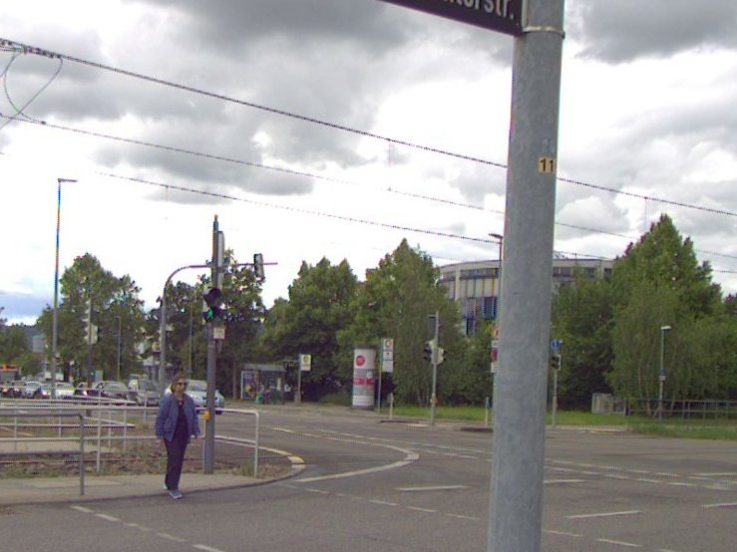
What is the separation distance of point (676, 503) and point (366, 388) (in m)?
51.8

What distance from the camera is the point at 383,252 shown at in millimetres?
77168

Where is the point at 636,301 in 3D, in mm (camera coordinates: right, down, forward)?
(14387, 1524, 58006)

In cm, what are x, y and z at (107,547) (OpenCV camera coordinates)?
(-217, 219, 785)

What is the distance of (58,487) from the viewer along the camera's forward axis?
1140cm

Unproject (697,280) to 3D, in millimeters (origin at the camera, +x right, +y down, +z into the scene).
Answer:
(20459, 544, 68045)

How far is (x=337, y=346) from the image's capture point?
7864cm

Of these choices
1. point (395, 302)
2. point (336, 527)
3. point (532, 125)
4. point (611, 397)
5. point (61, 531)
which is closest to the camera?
point (532, 125)

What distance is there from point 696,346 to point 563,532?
5003 centimetres

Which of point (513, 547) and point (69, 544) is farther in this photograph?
point (513, 547)

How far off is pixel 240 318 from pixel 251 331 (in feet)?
7.09

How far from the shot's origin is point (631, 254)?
70.0m

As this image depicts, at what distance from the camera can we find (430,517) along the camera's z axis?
1094 centimetres

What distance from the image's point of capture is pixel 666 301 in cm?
5716

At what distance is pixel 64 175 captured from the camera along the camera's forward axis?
3468 cm

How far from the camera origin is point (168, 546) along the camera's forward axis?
315 inches

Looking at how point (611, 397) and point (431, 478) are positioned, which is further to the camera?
point (611, 397)

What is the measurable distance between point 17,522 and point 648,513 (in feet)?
24.3

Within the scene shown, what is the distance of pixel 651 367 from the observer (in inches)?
2228

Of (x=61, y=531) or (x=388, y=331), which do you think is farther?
(x=388, y=331)

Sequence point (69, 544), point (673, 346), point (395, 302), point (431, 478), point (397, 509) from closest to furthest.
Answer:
point (69, 544), point (397, 509), point (431, 478), point (673, 346), point (395, 302)

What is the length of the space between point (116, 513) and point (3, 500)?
1512mm

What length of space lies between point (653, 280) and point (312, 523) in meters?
50.1
